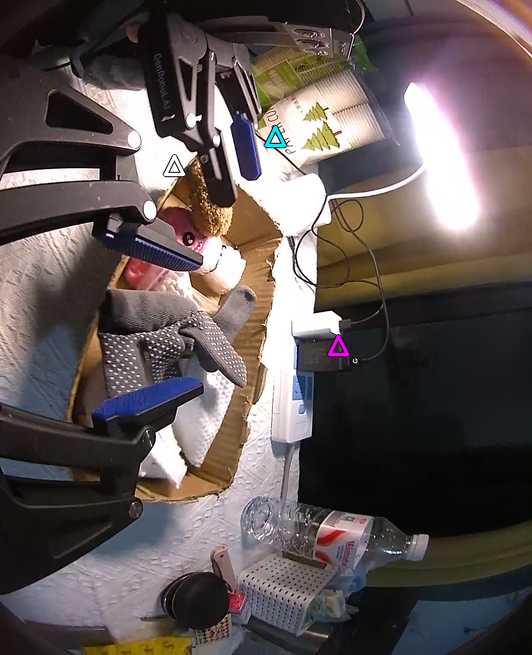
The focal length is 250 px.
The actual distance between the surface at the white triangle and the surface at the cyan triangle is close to 8.5 in.
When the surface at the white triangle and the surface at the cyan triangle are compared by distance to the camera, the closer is the surface at the white triangle.
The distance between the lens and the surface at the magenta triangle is 12.1 in.
